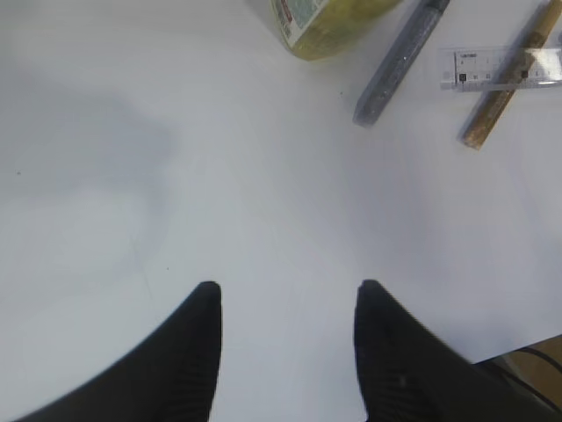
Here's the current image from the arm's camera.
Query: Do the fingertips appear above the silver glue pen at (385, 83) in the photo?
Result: no
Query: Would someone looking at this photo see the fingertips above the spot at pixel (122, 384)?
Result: yes
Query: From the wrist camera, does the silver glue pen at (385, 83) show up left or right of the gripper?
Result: right
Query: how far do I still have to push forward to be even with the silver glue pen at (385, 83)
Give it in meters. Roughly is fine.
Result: 0.22 meters
